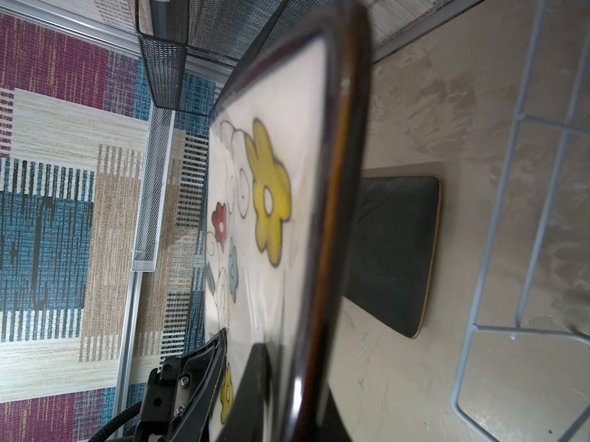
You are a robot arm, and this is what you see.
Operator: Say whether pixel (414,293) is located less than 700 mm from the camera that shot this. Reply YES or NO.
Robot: YES
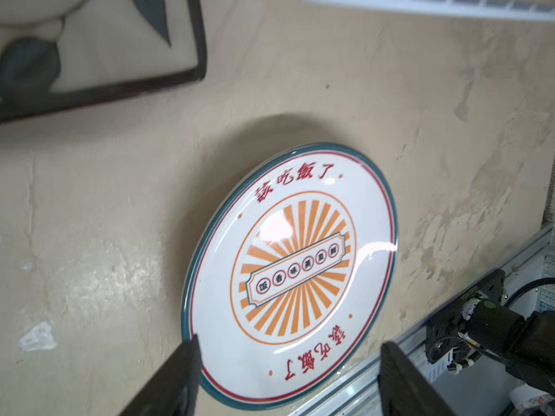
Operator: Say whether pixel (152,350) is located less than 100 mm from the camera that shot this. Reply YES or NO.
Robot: NO
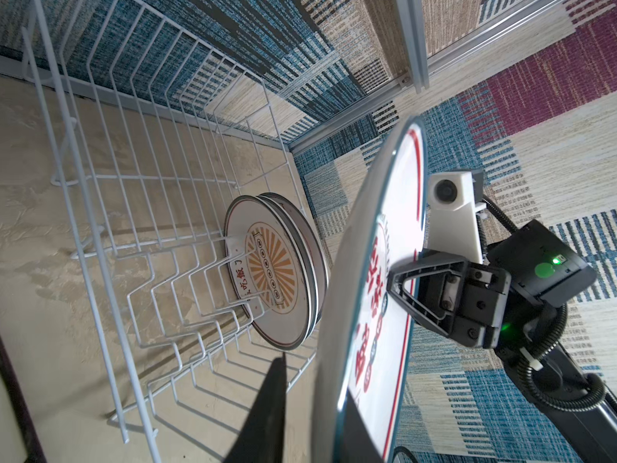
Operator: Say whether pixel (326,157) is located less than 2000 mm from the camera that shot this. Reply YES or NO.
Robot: YES
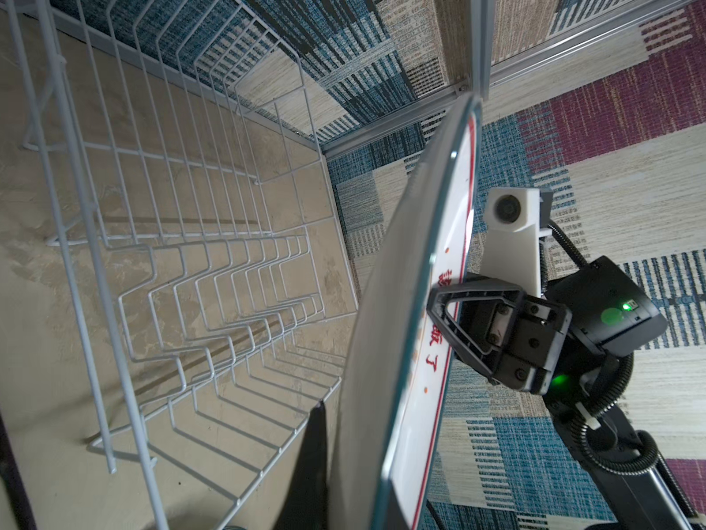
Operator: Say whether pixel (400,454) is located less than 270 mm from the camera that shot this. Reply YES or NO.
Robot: YES
